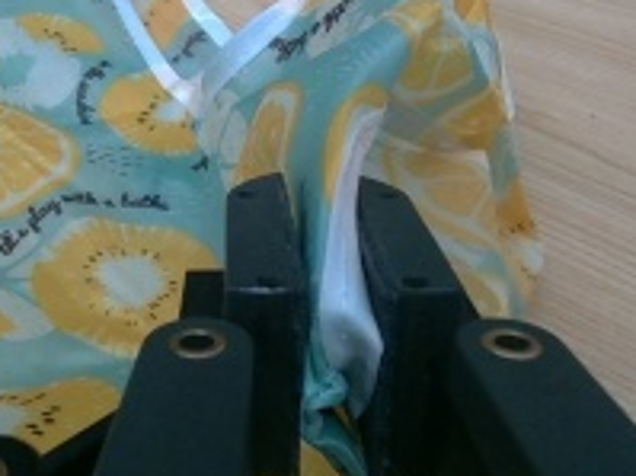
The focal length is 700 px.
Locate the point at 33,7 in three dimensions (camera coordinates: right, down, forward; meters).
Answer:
(-0.102, -0.083, 0.237)

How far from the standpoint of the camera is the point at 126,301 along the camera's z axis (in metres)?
0.179

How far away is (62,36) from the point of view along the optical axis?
231 millimetres

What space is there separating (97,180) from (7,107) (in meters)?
0.045

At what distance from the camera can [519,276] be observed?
184mm

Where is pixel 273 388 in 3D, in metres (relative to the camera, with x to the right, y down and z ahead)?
(-0.005, 0.017, 0.082)

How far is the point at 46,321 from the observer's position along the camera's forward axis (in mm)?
176

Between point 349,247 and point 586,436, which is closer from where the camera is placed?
point 586,436

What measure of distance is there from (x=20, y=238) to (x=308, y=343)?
0.131 m

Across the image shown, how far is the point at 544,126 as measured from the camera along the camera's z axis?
219mm

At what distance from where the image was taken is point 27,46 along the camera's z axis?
0.228 metres

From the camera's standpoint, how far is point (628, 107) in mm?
222

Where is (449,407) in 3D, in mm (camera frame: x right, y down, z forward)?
(14, 18, 78)

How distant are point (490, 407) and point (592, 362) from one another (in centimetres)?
12.4

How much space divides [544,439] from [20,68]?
0.215 metres

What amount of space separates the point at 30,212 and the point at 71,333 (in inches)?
1.60

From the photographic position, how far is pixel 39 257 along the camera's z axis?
7.27 inches

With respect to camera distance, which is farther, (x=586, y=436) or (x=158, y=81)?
(x=158, y=81)

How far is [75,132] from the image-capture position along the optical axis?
209 mm

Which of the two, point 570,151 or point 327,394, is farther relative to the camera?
point 570,151

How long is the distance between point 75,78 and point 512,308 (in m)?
0.153

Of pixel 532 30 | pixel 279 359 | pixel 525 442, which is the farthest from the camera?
pixel 532 30

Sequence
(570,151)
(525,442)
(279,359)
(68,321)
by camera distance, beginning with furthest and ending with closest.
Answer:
(570,151), (68,321), (279,359), (525,442)
